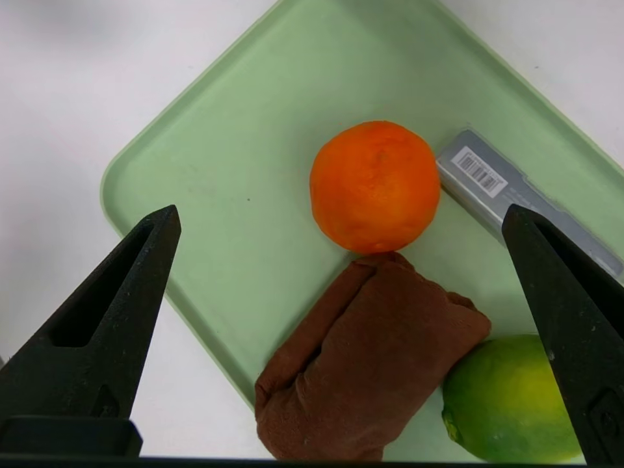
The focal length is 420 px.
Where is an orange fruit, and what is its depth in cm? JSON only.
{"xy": [374, 177], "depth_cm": 21.1}
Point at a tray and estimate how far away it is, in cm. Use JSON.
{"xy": [344, 62], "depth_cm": 29.5}
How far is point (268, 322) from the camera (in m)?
0.288
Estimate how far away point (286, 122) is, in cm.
29.8
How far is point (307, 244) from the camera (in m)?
0.288
